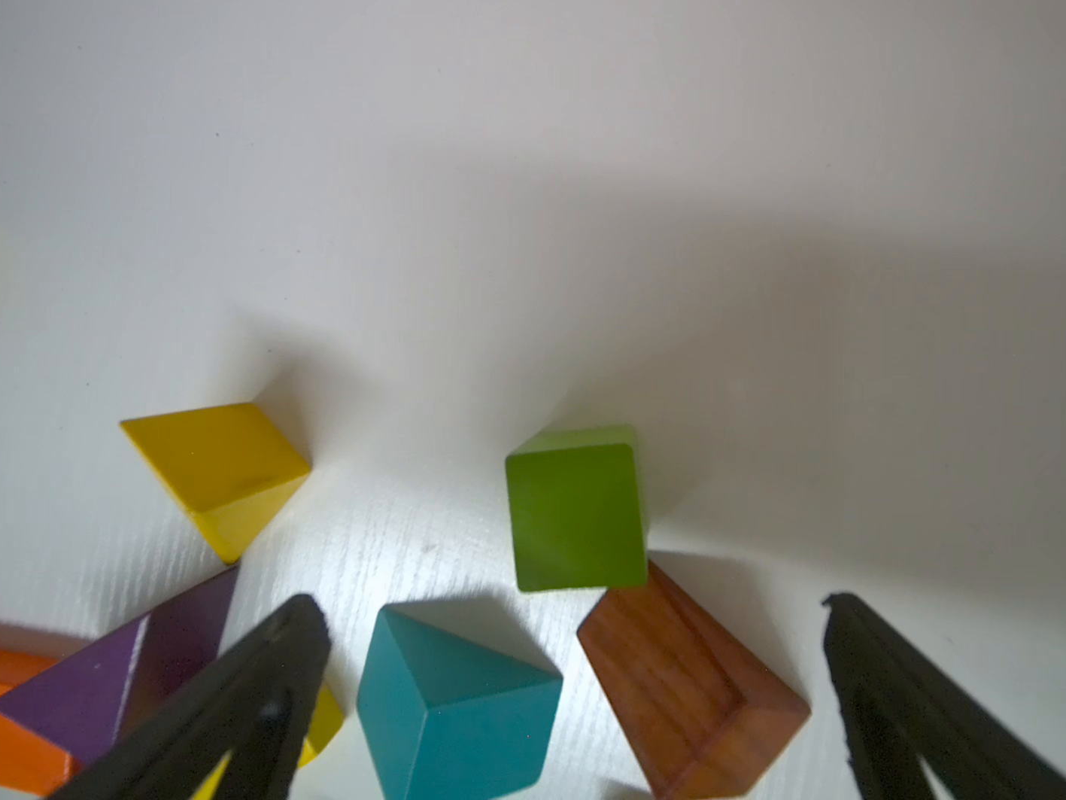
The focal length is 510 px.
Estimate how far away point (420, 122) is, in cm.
15.5
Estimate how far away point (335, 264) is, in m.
0.156
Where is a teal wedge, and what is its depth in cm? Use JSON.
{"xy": [459, 704], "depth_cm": 12.4}
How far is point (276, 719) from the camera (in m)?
0.085
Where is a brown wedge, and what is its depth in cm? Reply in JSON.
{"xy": [692, 685], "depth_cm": 11.9}
